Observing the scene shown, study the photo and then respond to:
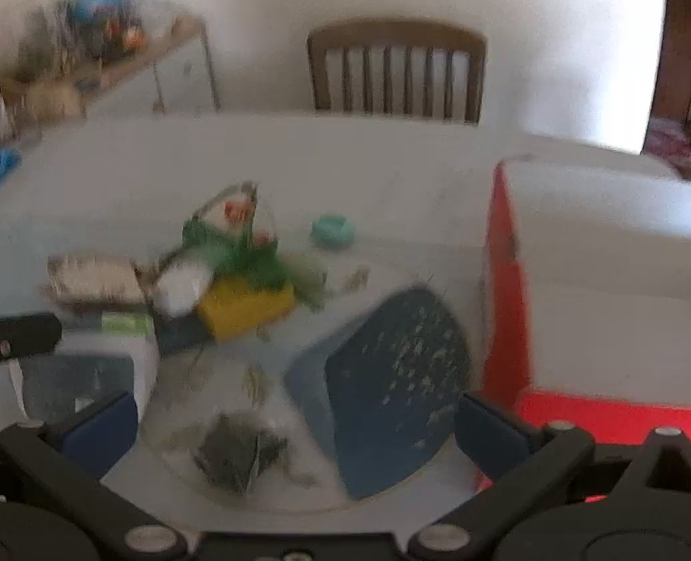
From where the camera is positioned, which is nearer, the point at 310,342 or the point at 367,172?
the point at 310,342

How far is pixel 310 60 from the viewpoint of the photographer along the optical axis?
1178mm

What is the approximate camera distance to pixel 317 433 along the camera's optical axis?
0.310 m

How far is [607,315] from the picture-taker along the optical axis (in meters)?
0.372

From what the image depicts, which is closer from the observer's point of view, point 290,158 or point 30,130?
point 290,158

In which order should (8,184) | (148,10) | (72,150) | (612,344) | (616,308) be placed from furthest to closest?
1. (148,10)
2. (72,150)
3. (8,184)
4. (616,308)
5. (612,344)

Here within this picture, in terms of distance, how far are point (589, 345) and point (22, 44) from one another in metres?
1.228

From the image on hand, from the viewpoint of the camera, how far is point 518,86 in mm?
1231

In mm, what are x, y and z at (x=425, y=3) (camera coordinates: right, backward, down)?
(222, -1133, -714)

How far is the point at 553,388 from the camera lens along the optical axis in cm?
32.2

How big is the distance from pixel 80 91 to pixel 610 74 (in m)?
1.316

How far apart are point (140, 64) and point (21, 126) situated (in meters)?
0.352

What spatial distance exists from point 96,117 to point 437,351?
84.2cm

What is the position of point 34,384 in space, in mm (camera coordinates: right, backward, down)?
(-218, -295, 74)

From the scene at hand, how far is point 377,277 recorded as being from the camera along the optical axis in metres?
0.425

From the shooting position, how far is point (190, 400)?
1.083 ft

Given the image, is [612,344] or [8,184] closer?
[612,344]

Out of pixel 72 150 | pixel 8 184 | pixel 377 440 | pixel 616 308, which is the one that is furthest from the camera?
pixel 72 150

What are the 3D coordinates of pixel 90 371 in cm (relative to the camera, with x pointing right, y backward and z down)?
(-16.8, -29.5, 6.1)

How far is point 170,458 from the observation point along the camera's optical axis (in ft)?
0.967

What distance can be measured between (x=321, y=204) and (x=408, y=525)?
346 mm

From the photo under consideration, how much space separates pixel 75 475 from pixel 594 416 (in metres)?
0.204

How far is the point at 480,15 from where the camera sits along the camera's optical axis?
1125mm
